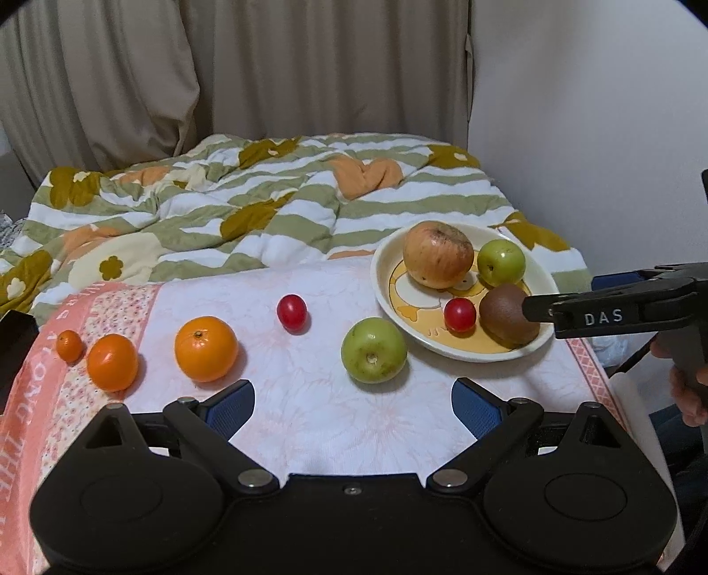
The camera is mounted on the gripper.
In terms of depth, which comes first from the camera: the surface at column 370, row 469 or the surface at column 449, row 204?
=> That would be the surface at column 370, row 469.
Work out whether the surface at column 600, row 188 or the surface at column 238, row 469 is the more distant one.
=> The more distant is the surface at column 600, row 188.
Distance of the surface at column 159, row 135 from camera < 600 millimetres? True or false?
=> false
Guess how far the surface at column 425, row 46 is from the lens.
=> 1031 millimetres or so.
